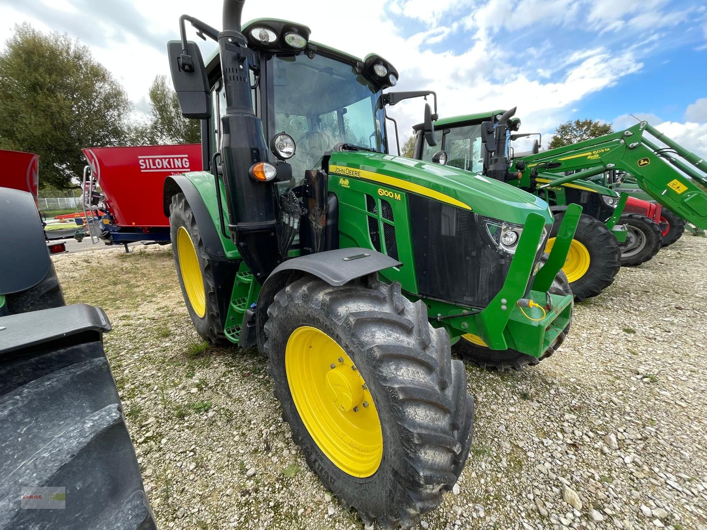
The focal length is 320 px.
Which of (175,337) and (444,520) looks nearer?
(444,520)

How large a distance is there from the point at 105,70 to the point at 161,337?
23993 millimetres

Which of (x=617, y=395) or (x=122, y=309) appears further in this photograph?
(x=122, y=309)

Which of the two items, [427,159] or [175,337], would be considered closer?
[175,337]

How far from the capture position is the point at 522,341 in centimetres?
183

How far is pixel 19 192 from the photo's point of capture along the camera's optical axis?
1874mm

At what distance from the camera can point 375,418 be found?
1662 millimetres

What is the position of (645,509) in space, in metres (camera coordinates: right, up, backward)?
(1.49, -1.25, -1.61)

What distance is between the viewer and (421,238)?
185cm

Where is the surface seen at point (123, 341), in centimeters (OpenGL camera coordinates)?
(-246, -82, -339)

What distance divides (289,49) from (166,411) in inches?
105

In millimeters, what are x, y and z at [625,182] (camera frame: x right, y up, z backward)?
(6464, 1962, -7523)

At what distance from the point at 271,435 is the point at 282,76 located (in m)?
2.39

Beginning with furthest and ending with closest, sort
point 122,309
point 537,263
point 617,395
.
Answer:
point 122,309 → point 617,395 → point 537,263

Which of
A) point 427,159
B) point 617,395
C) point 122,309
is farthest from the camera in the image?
point 427,159

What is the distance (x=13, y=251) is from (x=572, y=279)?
5.53m

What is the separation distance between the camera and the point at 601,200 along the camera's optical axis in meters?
5.39

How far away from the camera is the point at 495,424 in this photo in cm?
215

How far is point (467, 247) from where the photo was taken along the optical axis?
1723 millimetres

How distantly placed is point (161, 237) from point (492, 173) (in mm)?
6830

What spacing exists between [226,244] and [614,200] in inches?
244

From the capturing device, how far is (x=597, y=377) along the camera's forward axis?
2.68m

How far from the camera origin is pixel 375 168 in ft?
6.44
